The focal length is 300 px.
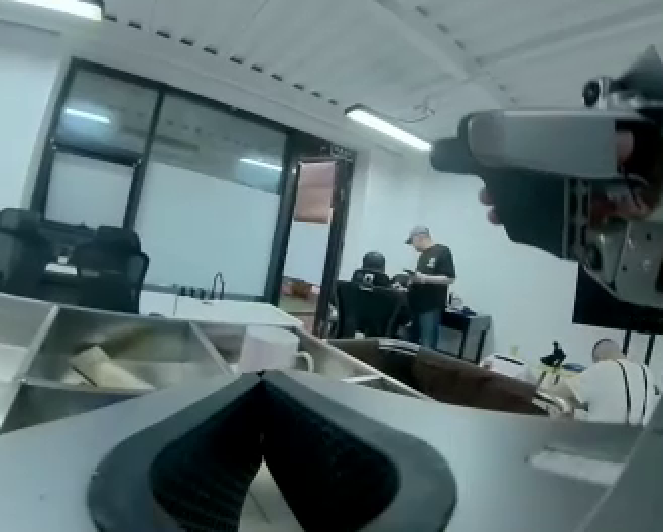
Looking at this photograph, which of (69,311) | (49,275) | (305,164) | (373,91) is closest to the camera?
(69,311)

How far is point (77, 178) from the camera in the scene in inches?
80.26

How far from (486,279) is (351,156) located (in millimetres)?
2206

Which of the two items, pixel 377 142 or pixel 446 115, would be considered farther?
pixel 377 142

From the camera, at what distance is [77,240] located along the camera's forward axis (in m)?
2.138

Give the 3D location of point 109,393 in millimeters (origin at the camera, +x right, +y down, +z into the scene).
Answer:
(-173, 116, 205)

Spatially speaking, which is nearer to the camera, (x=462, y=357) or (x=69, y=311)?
(x=69, y=311)

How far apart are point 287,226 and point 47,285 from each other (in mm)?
2544

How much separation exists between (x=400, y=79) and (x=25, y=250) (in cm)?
320.2

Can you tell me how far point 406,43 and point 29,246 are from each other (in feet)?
9.641

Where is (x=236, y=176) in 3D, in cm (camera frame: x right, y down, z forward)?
(-98.7, -94.9, 302.5)

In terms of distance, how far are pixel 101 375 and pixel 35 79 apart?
2787 mm

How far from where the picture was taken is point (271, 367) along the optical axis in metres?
0.422

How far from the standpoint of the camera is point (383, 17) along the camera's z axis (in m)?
1.563

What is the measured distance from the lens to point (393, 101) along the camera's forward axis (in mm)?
2944

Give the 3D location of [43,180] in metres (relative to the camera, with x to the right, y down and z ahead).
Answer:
(-2.493, -0.669, 1.823)

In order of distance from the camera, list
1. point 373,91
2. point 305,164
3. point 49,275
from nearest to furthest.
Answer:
point 49,275 → point 373,91 → point 305,164

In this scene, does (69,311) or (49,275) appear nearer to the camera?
(69,311)

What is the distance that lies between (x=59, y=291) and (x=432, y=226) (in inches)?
155.11

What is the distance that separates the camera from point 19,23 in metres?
1.100

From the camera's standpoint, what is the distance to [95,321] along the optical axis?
35.9 centimetres

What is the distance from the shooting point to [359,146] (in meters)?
3.773

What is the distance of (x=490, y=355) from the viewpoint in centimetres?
334.3
